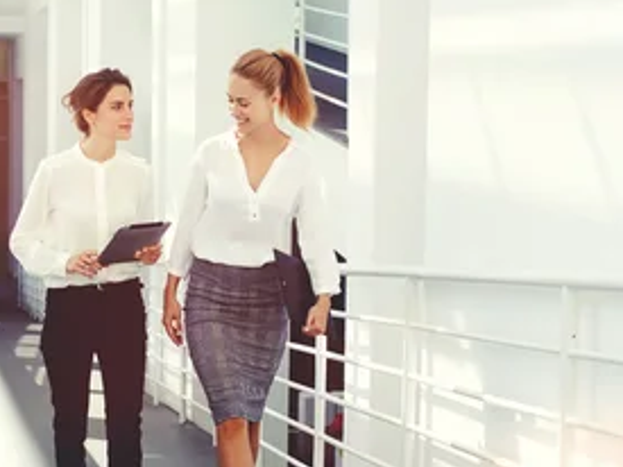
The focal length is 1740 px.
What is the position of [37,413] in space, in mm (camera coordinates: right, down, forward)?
(-1158, 761, 7385)

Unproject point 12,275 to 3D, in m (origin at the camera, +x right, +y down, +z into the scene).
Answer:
(-3.36, 0.47, 19.71)

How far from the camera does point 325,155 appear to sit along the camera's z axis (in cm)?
710

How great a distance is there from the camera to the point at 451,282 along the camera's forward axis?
4007mm

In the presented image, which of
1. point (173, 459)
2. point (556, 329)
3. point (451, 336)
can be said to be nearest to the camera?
point (556, 329)

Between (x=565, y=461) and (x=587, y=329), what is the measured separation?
25 cm

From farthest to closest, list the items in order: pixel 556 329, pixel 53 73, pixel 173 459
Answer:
1. pixel 53 73
2. pixel 173 459
3. pixel 556 329

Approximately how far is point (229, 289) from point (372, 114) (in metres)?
1.13

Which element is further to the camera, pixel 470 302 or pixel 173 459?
pixel 173 459

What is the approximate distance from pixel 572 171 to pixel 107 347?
3.59 ft

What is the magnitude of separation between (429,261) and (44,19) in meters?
13.1

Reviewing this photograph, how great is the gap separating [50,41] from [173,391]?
697cm

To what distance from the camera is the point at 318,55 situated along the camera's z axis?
9.59m

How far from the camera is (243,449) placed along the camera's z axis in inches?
148

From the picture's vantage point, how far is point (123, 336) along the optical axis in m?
3.77

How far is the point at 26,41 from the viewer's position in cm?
1793

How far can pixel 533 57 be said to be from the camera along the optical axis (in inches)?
140

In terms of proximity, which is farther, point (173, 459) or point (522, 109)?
point (173, 459)

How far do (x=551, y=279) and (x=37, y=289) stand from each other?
38.6 feet

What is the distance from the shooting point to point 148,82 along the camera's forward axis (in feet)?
36.9

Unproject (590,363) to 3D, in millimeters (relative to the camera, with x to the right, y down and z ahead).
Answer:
(515, 241, 3205)

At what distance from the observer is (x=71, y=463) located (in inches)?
151
